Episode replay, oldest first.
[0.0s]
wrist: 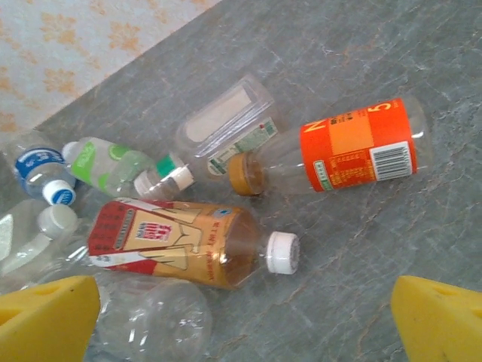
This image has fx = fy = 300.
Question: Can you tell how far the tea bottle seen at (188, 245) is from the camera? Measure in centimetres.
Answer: 21.9 cm

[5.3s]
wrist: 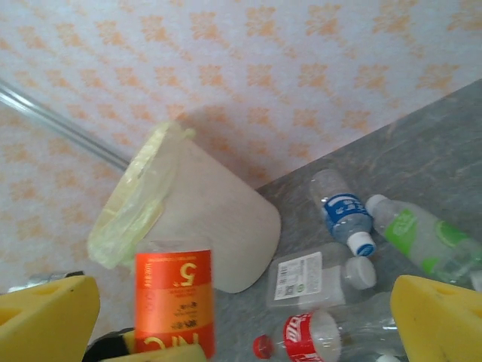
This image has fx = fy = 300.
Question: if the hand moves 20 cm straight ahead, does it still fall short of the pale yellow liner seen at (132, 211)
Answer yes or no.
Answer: yes

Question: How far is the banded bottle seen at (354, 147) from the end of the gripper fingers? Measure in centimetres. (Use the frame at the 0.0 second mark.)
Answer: 15.1 cm

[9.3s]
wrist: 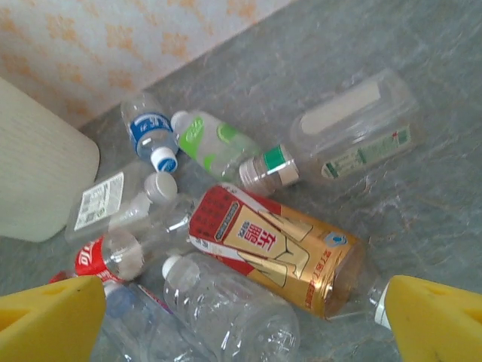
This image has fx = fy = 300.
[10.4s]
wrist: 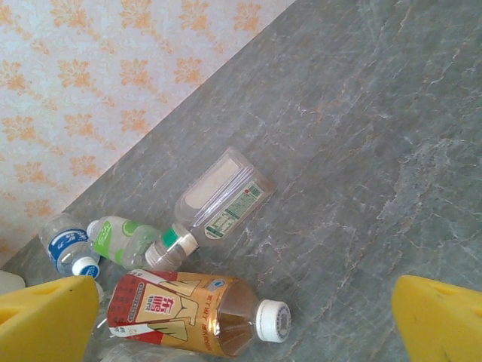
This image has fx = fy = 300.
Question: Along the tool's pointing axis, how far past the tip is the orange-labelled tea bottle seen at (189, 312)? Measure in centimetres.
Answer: 10.2 cm

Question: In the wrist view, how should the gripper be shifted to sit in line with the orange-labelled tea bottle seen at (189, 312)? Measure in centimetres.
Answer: left 4.6 cm / down 13.4 cm

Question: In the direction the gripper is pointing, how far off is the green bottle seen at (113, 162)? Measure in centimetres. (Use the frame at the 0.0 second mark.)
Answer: 21.9 cm

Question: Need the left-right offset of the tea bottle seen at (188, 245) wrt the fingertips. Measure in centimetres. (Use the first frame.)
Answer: left 4.2 cm

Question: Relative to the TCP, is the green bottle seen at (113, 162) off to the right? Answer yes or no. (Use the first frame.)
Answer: no

